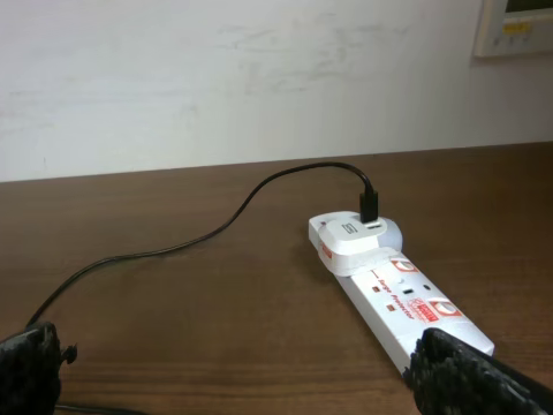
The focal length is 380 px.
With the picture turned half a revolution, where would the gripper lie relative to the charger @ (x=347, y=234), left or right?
Right.
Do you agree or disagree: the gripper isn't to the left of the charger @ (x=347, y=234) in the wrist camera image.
Disagree.
